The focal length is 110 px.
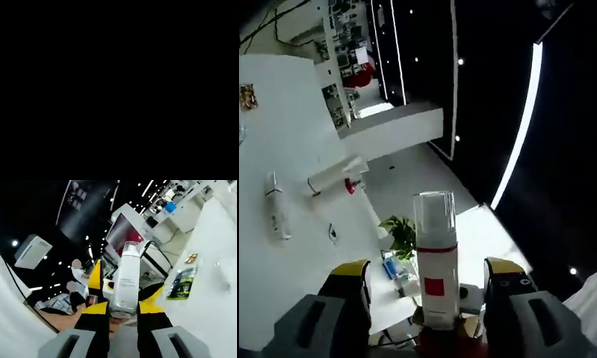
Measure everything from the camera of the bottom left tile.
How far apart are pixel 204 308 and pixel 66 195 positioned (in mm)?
952

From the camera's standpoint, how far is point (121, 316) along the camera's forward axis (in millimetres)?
104

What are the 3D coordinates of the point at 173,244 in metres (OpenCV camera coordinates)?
(1.645, -0.687, 2.884)

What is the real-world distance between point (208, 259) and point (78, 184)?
32.12 inches

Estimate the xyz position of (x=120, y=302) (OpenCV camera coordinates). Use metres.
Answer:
(0.002, 0.033, 0.101)

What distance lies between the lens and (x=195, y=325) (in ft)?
0.61

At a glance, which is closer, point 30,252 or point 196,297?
point 196,297

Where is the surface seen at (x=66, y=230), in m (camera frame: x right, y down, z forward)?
(-0.439, -0.312, 0.789)

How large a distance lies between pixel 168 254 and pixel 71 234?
2.59 meters

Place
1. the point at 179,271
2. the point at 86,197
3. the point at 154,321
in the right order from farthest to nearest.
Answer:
1. the point at 86,197
2. the point at 179,271
3. the point at 154,321

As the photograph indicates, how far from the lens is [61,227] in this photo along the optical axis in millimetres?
799

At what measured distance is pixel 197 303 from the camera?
23.0 centimetres

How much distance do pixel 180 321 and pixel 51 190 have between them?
2.63 metres

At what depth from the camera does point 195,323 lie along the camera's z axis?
0.620 feet

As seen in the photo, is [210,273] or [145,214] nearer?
[210,273]

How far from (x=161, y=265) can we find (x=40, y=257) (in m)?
3.07

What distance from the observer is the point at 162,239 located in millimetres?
3563

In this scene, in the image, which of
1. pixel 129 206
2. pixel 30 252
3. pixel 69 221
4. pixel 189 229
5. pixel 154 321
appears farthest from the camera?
pixel 129 206

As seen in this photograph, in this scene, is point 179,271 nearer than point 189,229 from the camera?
Yes

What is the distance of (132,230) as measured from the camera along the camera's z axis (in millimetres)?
595

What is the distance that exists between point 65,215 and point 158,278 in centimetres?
194.5

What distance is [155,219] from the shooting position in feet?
10.59

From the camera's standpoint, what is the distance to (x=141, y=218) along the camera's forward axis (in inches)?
169.61
